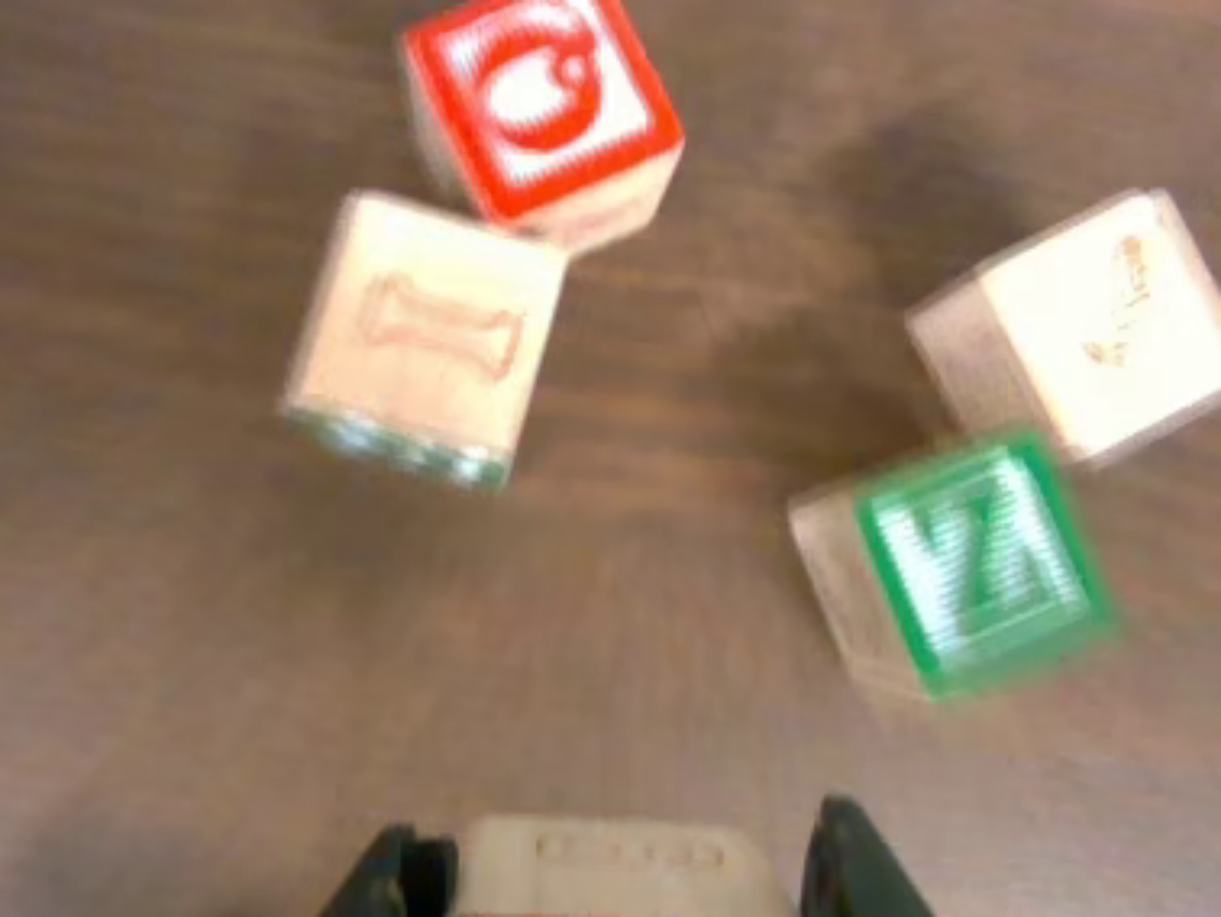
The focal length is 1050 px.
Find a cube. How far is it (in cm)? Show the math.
Position in the image: (1080, 343)
Opposite edges: (1031, 244), (1132, 446)
Size in pixels = sqrt((1132 - 1031)^2 + (446 - 244)^2) = 226 px
Real size: about 3.2 cm
Distance from the camera = focal length * real size / size in pixels = 1050 * 3.2 / 226 = 14.9 cm
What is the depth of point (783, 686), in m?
0.172
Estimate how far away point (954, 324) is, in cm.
16.1
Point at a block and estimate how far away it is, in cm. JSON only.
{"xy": [547, 124], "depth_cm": 14.4}
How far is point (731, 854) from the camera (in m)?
0.092
